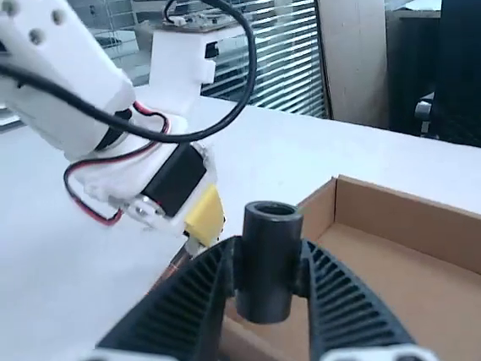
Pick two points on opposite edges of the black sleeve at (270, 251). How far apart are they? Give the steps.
Real size ≈ 4.0 cm
Endpoints: (263, 324), (275, 202)
Size in pixels = √((275 - 263)² + (324 - 202)²) = 123 px
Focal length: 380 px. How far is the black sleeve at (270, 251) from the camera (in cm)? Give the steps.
Distance = focal length · real size / size in pixels = 380 · 4.0 / 123 = 12.4 cm
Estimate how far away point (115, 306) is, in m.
0.28
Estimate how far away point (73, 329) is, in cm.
26.7
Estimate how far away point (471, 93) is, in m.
0.68
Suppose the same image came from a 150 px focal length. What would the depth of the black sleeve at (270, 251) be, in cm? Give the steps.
Distance = focal length · real size / size in pixels = 150 · 4.0 / 123 = 4.9 cm
